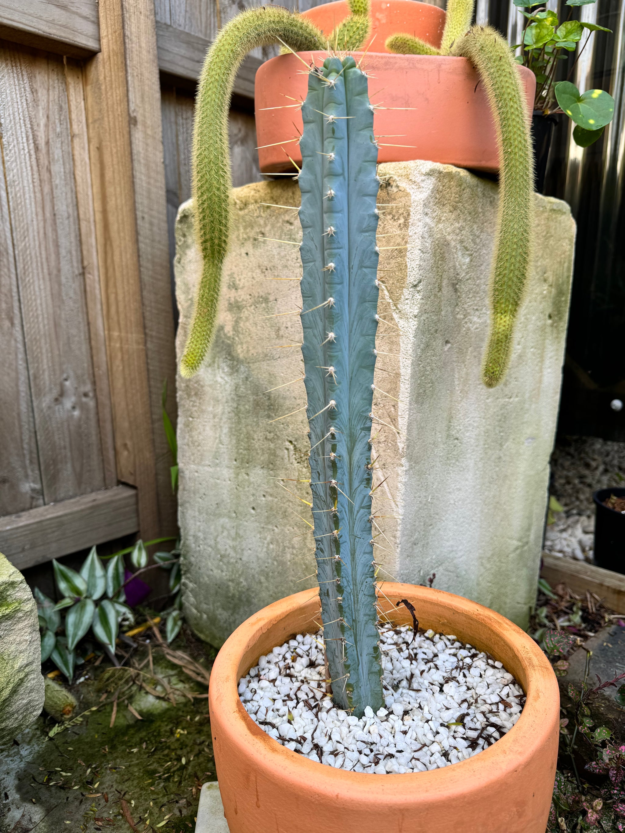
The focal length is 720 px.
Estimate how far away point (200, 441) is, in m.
0.872
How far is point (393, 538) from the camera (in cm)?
68.0
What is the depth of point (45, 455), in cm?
88.8
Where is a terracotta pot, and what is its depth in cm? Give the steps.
Pixel: (402, 130)
Opposite edges: (257, 105), (529, 113)
Span in pixels = sqrt((529 - 257)^2 + (113 - 105)^2) = 272 px
Physical span ≈ 24.4 cm
Distance = focal length * physical span / span in pixels = 720 * 24.4 / 272 = 64.6 cm
